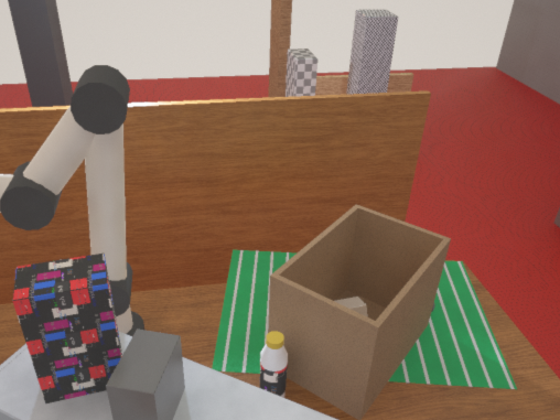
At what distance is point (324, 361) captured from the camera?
88.7 centimetres

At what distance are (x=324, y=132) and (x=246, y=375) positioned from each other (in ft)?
2.366

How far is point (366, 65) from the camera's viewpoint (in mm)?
2837

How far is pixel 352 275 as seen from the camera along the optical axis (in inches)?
45.78

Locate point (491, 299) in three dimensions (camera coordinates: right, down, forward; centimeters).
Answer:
(47.3, 20.1, 119.2)

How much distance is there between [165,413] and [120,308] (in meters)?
0.385

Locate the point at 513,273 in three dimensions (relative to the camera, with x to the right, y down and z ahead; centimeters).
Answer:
(119.1, 32.9, 272.6)

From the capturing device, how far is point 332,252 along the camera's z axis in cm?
104.6

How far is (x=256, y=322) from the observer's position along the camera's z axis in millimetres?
1092

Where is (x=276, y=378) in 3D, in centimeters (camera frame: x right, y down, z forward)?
(-0.6, 28.8, 88.7)

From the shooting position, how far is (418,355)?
103.4 cm

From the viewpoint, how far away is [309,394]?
0.942m

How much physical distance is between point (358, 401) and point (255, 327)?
11.14 inches

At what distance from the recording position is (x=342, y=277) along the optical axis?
1.140 metres

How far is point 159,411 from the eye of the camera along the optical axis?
57.1cm
